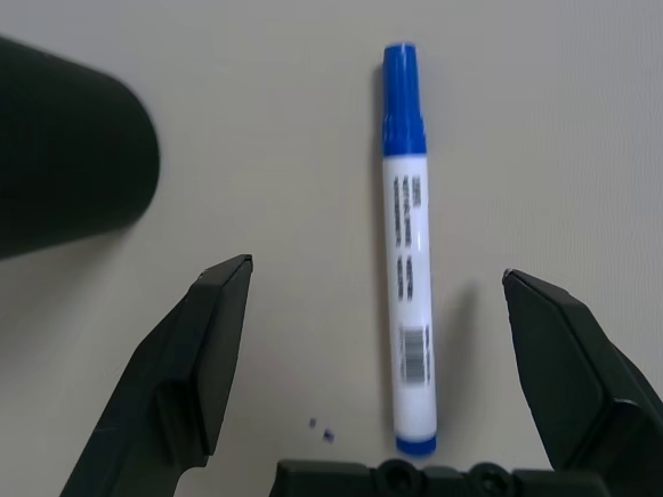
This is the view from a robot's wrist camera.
The range from the camera to the spot at pixel x=527, y=82 is 5.3 inches.
In camera coordinates, the spot at pixel x=211, y=137 has a depth of 6.5 inches.
The spot at pixel x=605, y=392 and the spot at pixel x=30, y=110 are 5.6 inches apart.
Between the spot at pixel x=660, y=2 and the spot at pixel x=565, y=349, the one closer to the camera is the spot at pixel x=565, y=349.
In this image, the depth of the spot at pixel x=524, y=312 is roughly 4.3 inches.
Looking through the camera, the spot at pixel x=30, y=110 is about 4.5 inches away.
The distance from the camera to the spot at pixel x=605, y=392 is 3.0 inches.
